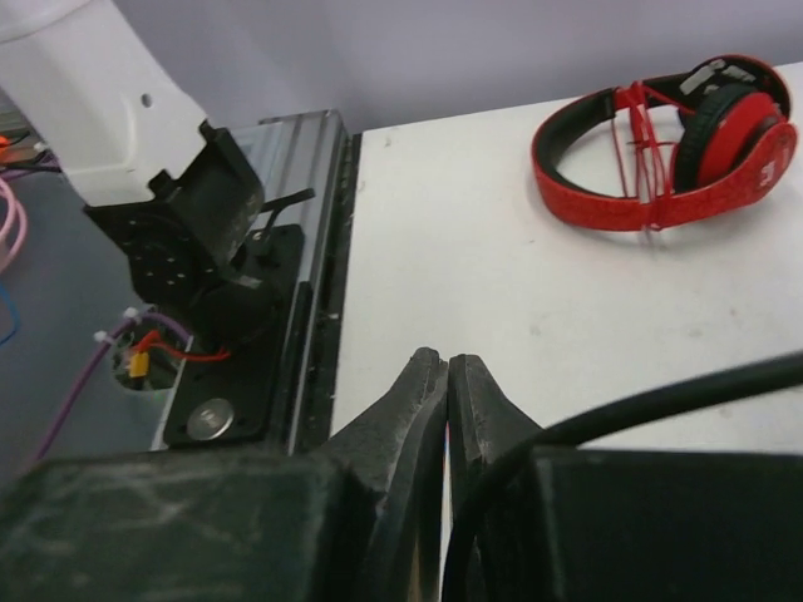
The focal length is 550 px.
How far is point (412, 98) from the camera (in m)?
0.59
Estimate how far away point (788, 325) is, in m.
0.35
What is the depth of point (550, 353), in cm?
36.2
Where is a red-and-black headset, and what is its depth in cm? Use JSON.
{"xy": [733, 153], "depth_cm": 36.5}
